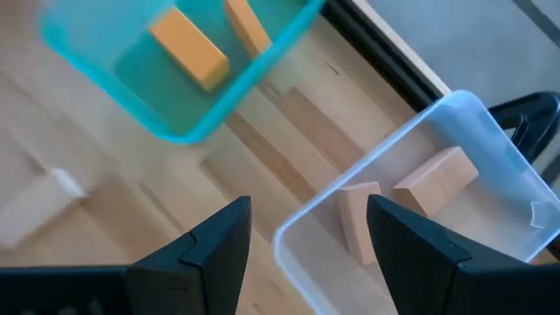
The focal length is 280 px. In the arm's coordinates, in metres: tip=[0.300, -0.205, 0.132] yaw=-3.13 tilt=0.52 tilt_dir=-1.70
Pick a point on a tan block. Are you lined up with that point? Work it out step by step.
Tan block: at (353, 193)
Spot straight below the gripper: (284, 203)
Gap right in the image ≈ 0.052 m
Gap up in the image ≈ 0.007 m
Image right, in the arm's axes = (cos(yaw), sin(yaw)) = (cos(-3.13), sin(-3.13)) = (-1.000, -0.012)
Image up, in the arm's axes = (-sin(yaw), cos(yaw)) = (0.012, -1.000)
Move = gap right × image right + gap up × image up = 0.052 × (-1.000, -0.012) + 0.007 × (0.012, -1.000) = (-0.052, -0.008) m
Target = tip + move = (0.300, -0.205) + (-0.052, -0.008) = (0.248, -0.213) m
Length of the move = √((-0.052)² + (-0.008)²) = 0.053 m
Lined up (within 0.02 m)? 0.053 ≥ 0.02, so no
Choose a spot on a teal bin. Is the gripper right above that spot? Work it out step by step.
Teal bin: at (94, 30)
Spot straight below the gripper: (284, 203)
Gap right in the image ≈ -0.173 m
Gap up in the image ≈ 0.152 m
Image right, in the arm's axes = (cos(yaw), sin(yaw)) = (cos(-3.13), sin(-3.13)) = (-1.000, -0.012)
Image up, in the arm's axes = (-sin(yaw), cos(yaw)) = (0.012, -1.000)
Move = gap right × image right + gap up × image up = -0.173 × (-1.000, -0.012) + 0.152 × (0.012, -1.000) = (0.175, -0.150) m
Target = tip + move = (0.300, -0.205) + (0.175, -0.150) = (0.475, -0.355) m
Length of the move = √(0.175² + (-0.150)²) = 0.230 m
Lined up (within 0.02 m)? 0.230 ≥ 0.02, so no
